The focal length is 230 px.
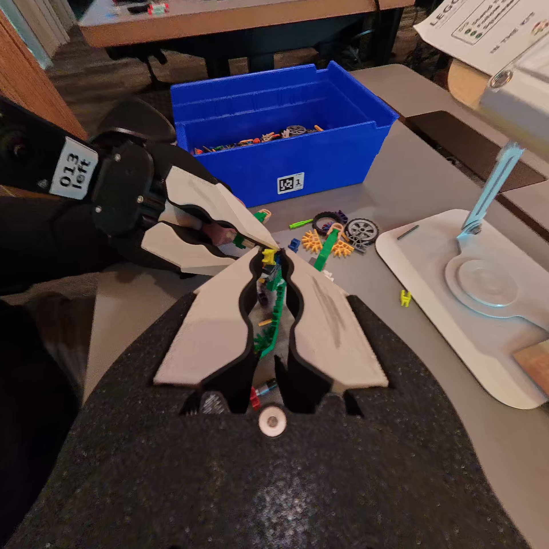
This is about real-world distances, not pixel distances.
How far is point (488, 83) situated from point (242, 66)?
2.745m

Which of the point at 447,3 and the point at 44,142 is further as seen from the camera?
the point at 447,3

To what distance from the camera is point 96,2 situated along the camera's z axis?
1.865 ft

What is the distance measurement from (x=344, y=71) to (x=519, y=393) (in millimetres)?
480

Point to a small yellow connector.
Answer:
(268, 256)

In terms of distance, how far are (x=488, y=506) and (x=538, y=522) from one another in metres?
0.249

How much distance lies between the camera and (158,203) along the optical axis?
18.3cm

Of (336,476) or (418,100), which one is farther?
(418,100)

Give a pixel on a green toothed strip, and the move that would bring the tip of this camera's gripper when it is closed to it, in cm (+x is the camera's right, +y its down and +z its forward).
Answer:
(277,300), offset (0.2, 3.7, 4.9)

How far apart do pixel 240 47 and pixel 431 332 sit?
72.6 centimetres

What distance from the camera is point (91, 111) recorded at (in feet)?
7.070

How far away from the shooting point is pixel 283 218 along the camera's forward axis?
1.143 ft

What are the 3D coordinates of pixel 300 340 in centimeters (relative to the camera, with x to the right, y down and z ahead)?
(0.9, 2.2, 7.6)

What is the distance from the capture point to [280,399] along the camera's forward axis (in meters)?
0.221

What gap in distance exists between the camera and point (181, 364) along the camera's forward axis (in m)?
0.068

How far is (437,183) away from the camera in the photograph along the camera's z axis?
1.236 feet

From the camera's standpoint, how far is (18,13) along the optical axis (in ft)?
8.726

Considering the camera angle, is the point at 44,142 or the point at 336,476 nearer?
the point at 336,476

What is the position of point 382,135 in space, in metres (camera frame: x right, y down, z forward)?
(0.146, -0.188, 0.311)
